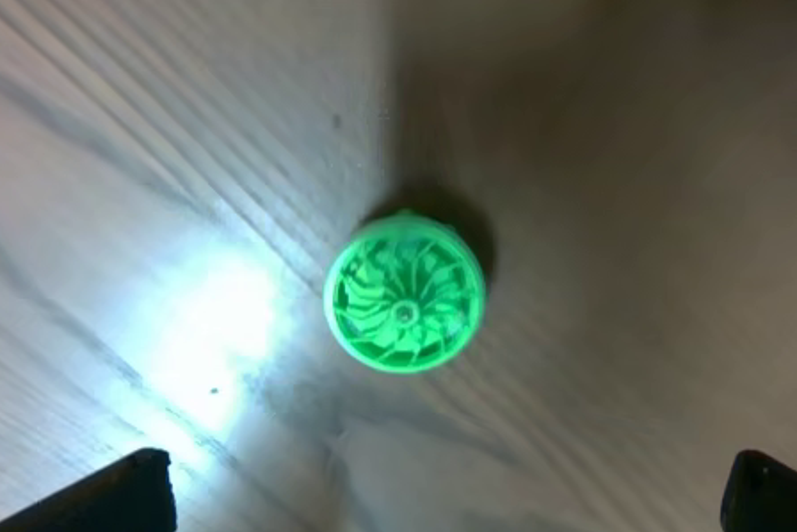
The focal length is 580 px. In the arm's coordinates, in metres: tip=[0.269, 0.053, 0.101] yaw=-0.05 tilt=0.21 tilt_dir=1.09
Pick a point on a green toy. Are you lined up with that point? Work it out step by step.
Green toy: at (406, 289)
Spot straight below the gripper: (410, 308)
Gap right in the picture ≈ -0.001 m
Gap up in the picture ≈ 0.006 m
Picture right, in the arm's axes = (cos(yaw), sin(yaw)) = (cos(-0.05), sin(-0.05)) = (0.999, -0.050)
Picture up, in the arm's axes = (-sin(yaw), cos(yaw)) = (0.050, 0.999)
Move = gap right * picture right + gap up * picture up = -0.001 * (0.999, -0.050) + 0.006 * (0.050, 0.999) = (-0.001, 0.006) m
Goal = tip + move = (0.269, 0.053) + (-0.001, 0.006) = (0.268, 0.059) m
Length of the move = sqrt((-0.001)^2 + 0.006^2) = 0.006 m
Lined up (within 0.02 m)? 0.006 < 0.02, so yes
